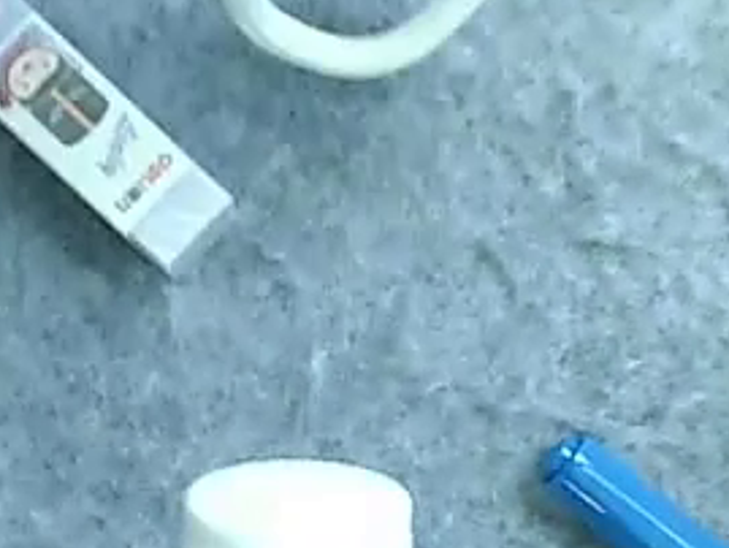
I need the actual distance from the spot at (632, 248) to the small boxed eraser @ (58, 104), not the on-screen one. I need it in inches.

I get 3.8 in.

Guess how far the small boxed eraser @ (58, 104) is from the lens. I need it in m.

About 0.194 m from the camera.

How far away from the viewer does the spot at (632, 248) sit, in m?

The depth is 0.210 m.

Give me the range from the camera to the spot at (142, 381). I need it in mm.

Approximately 204 mm.

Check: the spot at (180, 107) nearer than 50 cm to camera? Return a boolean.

True

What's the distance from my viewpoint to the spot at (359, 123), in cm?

Roughly 21.2 cm from the viewpoint.

